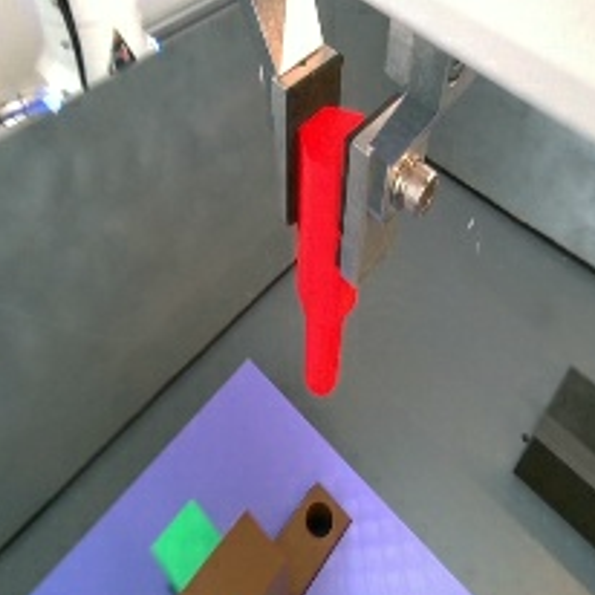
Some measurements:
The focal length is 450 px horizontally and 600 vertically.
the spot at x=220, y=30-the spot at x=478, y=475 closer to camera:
the spot at x=478, y=475
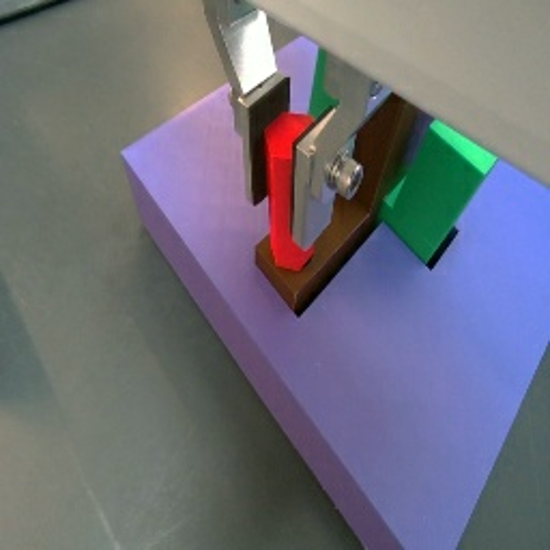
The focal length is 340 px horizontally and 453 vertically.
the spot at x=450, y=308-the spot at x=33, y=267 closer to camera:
the spot at x=450, y=308
